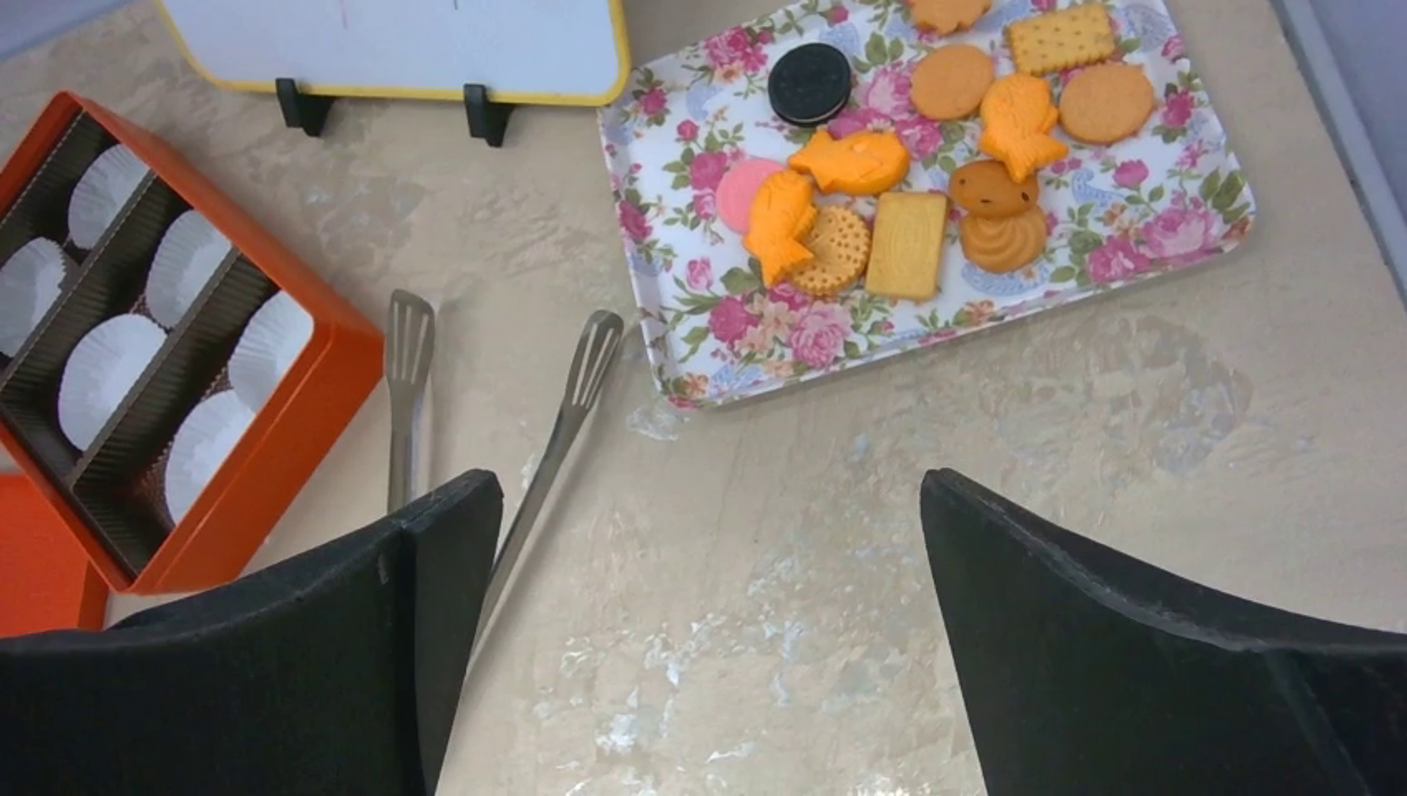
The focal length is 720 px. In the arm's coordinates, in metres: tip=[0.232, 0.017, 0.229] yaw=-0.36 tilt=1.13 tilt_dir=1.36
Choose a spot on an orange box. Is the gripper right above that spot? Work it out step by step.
Orange box: pixel (208, 548)
Where the gripper would land: (847, 529)
Error right in the image ≈ -0.366 m
Error up in the image ≈ -0.009 m
Image right, in the arm's axes = (cos(yaw), sin(yaw)) = (cos(-0.36), sin(-0.36)) = (0.936, -0.352)
Image up, in the arm's axes = (-sin(yaw), cos(yaw)) = (0.352, 0.936)
Move = error right * image right + error up * image up = -0.366 * (0.936, -0.352) + (-0.009) * (0.352, 0.936) = (-0.346, 0.120) m
Target = tip + move = (0.232, 0.017) + (-0.346, 0.120) = (-0.114, 0.137) m
Length of the move = sqrt((-0.346)^2 + 0.120^2) = 0.366 m
Lined up (within 0.02 m)? 0.366 >= 0.02, so no
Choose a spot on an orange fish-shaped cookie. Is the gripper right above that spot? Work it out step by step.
Orange fish-shaped cookie: pixel (1017, 108)
Where the gripper would land: (847, 529)
Error right in the image ≈ 0.094 m
Error up in the image ≈ 0.203 m
Image right, in the arm's axes = (cos(yaw), sin(yaw)) = (cos(-0.36), sin(-0.36)) = (0.936, -0.352)
Image up, in the arm's axes = (-sin(yaw), cos(yaw)) = (0.352, 0.936)
Move = error right * image right + error up * image up = 0.094 * (0.936, -0.352) + 0.203 * (0.352, 0.936) = (0.159, 0.157) m
Target = tip + move = (0.232, 0.017) + (0.159, 0.157) = (0.391, 0.174) m
Length of the move = sqrt(0.159^2 + 0.157^2) = 0.223 m
Lined up (within 0.02 m)? 0.223 >= 0.02, so no
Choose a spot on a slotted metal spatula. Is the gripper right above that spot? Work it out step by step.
Slotted metal spatula: pixel (412, 314)
Where the gripper would land: (847, 529)
Error right in the image ≈ -0.248 m
Error up in the image ≈ 0.128 m
Image right, in the arm's axes = (cos(yaw), sin(yaw)) = (cos(-0.36), sin(-0.36)) = (0.936, -0.352)
Image up, in the arm's axes = (-sin(yaw), cos(yaw)) = (0.352, 0.936)
Move = error right * image right + error up * image up = -0.248 * (0.936, -0.352) + 0.128 * (0.352, 0.936) = (-0.187, 0.207) m
Target = tip + move = (0.232, 0.017) + (-0.187, 0.207) = (0.045, 0.224) m
Length of the move = sqrt((-0.187)^2 + 0.207^2) = 0.279 m
Lined up (within 0.02 m)? 0.279 >= 0.02, so no
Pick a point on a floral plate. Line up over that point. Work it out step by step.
Floral plate: pixel (1145, 198)
Where the gripper would land: (847, 529)
Error right in the image ≈ 0.151 m
Error up in the image ≈ 0.156 m
Image right, in the arm's axes = (cos(yaw), sin(yaw)) = (cos(-0.36), sin(-0.36)) = (0.936, -0.352)
Image up, in the arm's axes = (-sin(yaw), cos(yaw)) = (0.352, 0.936)
Move = error right * image right + error up * image up = 0.151 * (0.936, -0.352) + 0.156 * (0.352, 0.936) = (0.196, 0.093) m
Target = tip + move = (0.232, 0.017) + (0.196, 0.093) = (0.428, 0.110) m
Length of the move = sqrt(0.196^2 + 0.093^2) = 0.217 m
Lined up to begin with (within 0.02 m)? 0.217 >= 0.02, so no
